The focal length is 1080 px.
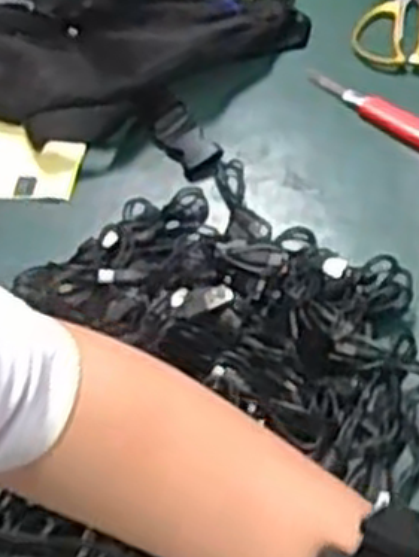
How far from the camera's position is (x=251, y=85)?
81.7 cm

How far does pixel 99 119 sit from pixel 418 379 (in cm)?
30.4

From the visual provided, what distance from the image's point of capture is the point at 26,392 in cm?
36.3

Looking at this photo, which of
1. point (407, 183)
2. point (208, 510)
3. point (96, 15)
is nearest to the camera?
point (208, 510)

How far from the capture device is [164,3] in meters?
0.842

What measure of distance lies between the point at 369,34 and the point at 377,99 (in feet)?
0.279

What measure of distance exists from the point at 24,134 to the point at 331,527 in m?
0.502

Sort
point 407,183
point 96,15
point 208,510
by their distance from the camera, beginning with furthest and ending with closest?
point 96,15 → point 407,183 → point 208,510

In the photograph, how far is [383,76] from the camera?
0.810 meters

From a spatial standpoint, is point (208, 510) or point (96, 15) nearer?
point (208, 510)

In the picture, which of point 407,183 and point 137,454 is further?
point 407,183

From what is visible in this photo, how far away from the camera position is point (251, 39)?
0.805m

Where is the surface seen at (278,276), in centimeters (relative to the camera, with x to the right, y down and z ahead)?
(4.2, -0.1, 65.8)

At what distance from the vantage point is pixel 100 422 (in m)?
0.385

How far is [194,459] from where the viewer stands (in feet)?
1.259

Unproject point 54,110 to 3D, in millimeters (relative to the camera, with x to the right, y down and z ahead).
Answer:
(-113, -123, 793)

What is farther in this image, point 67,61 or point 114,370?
point 67,61

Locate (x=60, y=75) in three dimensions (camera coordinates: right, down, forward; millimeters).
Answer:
(-110, -151, 806)

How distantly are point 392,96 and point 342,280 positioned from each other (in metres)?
0.191

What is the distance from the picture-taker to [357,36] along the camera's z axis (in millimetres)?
841

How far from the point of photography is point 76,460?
1.260ft

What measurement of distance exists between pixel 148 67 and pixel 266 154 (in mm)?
104

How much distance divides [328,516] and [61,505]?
0.098 metres
